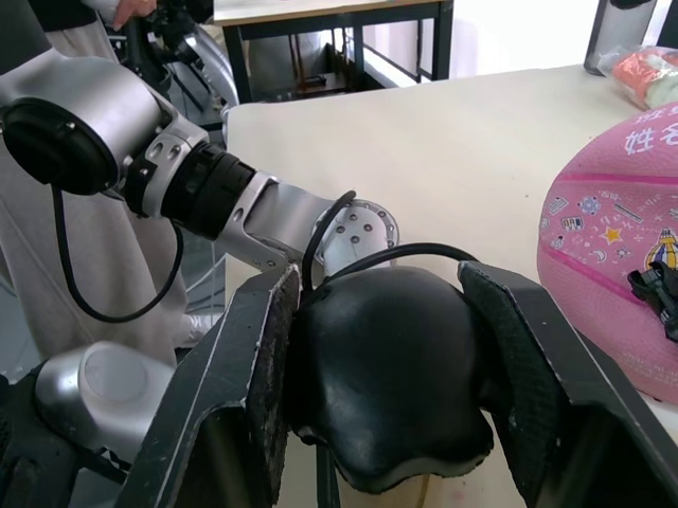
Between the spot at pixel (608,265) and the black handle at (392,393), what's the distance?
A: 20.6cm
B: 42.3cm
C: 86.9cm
A: 20.6cm
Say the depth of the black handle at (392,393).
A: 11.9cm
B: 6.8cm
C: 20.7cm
B: 6.8cm
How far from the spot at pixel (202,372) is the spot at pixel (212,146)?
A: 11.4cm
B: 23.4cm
B: 23.4cm
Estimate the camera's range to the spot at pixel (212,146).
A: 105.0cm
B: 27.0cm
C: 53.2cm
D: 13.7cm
B: 27.0cm
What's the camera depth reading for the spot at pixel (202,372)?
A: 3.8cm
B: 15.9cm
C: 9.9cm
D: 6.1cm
D: 6.1cm
